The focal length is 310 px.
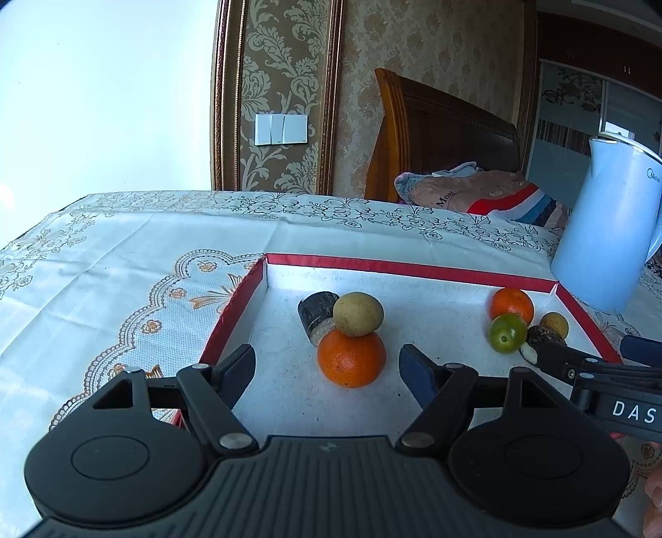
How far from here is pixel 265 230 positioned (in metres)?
0.400

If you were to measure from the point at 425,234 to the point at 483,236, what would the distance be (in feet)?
0.389

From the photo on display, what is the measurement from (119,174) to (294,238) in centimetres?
59.8

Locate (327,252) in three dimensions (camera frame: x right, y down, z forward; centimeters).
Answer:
(-0.1, -2.7, 36.2)

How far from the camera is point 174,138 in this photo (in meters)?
0.671

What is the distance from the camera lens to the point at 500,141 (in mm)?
1805

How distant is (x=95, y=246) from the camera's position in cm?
33.4

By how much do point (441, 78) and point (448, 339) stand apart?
1.546 m

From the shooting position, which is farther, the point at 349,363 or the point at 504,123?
the point at 504,123

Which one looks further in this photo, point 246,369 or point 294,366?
point 294,366

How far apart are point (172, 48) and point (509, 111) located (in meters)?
2.510

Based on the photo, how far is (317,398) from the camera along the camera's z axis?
187 millimetres

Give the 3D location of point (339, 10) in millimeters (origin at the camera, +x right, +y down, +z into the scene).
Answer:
(39, -853, 725)

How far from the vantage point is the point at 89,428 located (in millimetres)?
51

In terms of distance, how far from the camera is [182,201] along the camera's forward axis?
1.626ft

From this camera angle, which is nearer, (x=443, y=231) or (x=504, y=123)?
(x=443, y=231)

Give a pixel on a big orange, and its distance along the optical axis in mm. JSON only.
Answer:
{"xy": [352, 358], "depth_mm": 179}

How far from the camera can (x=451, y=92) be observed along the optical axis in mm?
1364
